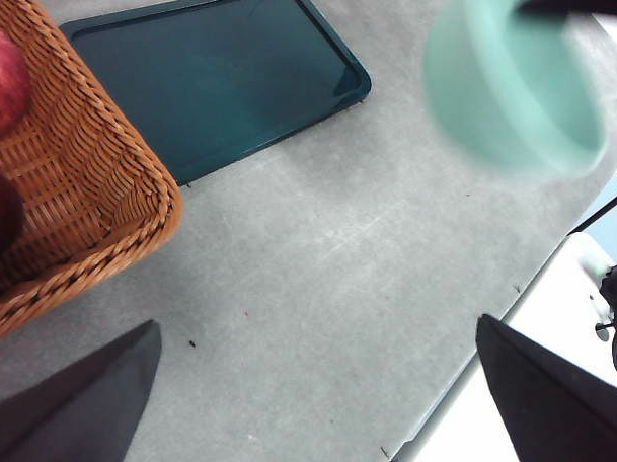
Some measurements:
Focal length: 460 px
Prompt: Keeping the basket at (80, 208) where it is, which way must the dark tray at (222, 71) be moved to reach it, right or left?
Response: left

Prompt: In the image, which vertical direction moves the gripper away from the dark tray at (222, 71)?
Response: down

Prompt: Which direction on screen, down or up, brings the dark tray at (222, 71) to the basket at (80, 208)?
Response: down

